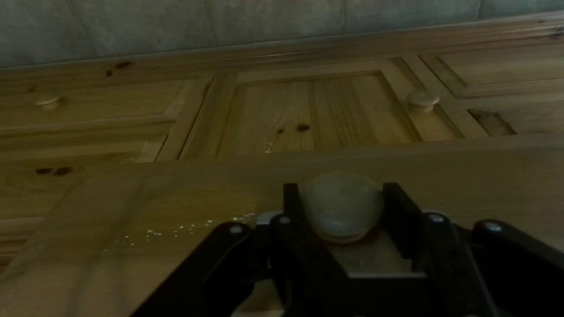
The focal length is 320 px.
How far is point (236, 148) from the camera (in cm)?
45.0
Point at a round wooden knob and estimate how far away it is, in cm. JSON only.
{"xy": [346, 205], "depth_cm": 16.0}
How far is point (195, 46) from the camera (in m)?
0.785
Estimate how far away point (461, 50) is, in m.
0.628
